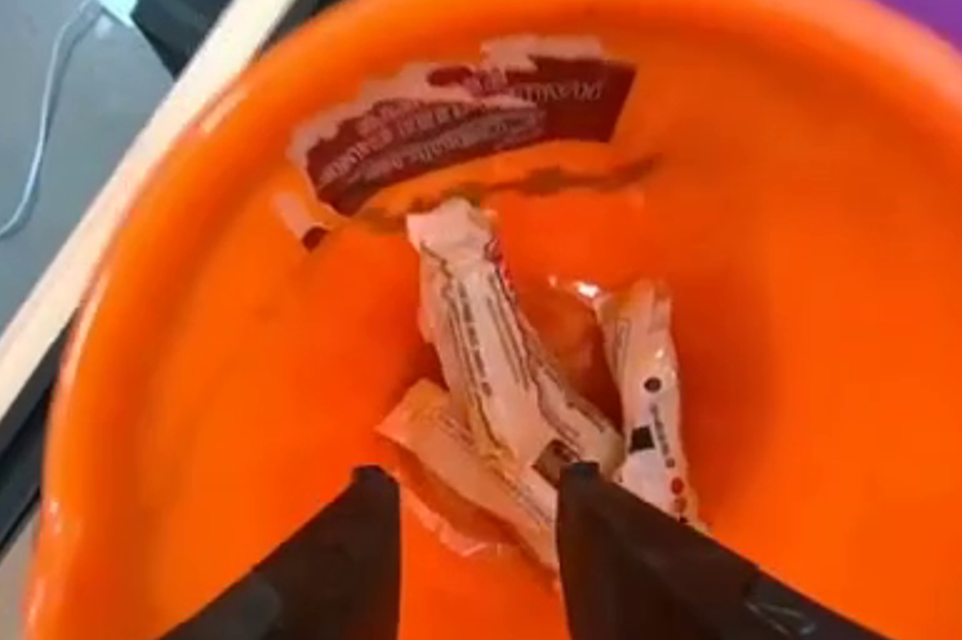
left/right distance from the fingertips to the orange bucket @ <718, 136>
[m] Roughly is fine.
For the orange bucket @ <718, 136>: 0.05 metres to the right.
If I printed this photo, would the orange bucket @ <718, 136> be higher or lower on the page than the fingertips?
In the photo, the orange bucket @ <718, 136> appears higher than the fingertips.
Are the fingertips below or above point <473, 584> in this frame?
In the frame, the fingertips are above point <473, 584>.
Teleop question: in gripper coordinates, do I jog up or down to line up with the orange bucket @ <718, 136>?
For pointing at the orange bucket @ <718, 136>, the required vertical shift in the gripper frame is up.
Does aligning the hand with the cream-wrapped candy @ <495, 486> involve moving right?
Yes.
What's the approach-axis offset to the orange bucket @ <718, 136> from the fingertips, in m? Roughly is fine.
Around 0.06 metres forward.
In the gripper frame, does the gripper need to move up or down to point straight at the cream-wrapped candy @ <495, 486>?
In gripper coordinates, the vertical direction toward the cream-wrapped candy @ <495, 486> is down.
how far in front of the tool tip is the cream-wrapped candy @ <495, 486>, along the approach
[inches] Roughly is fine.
Approximately 4 inches.
